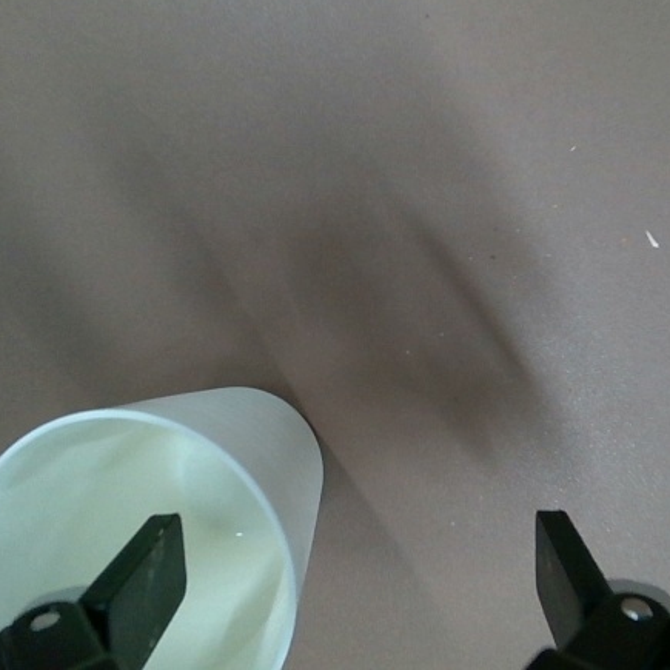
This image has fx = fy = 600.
**Question:** The gripper should point straight at the cup. How far must it move in each in-plane direction? Reply in plain English.
**Answer:** Roughly 2 cm left and 3 cm up.

**Question:** Need depth of the cup from the camera. Reply in plain English.
**Answer:** Looks like 12 cm.

